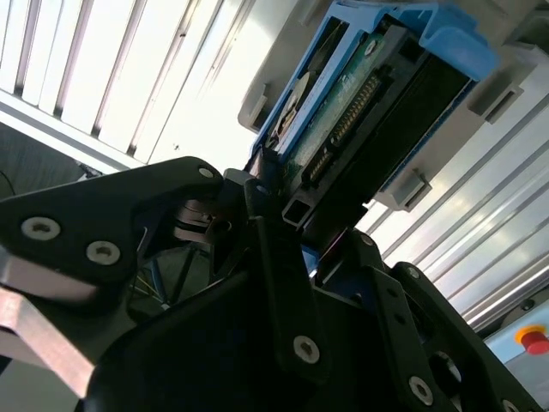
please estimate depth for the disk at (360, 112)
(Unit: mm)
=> About 108 millimeters.
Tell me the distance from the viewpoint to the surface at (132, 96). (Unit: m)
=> About 0.334 meters.
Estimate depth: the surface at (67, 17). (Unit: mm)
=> About 299 millimeters.
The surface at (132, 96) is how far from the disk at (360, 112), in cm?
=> About 29.2 centimeters.
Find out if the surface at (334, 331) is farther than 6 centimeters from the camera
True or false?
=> True.
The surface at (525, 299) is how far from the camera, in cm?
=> About 43.8 centimeters.
